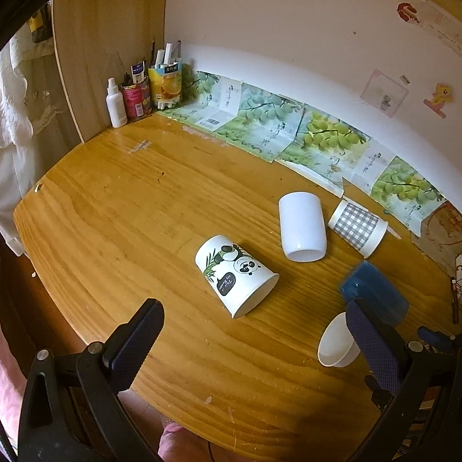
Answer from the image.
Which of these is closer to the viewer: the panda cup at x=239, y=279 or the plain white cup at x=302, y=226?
The panda cup
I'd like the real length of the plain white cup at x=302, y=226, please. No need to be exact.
About 10 cm
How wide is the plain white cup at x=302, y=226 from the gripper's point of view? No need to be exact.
About 6 cm
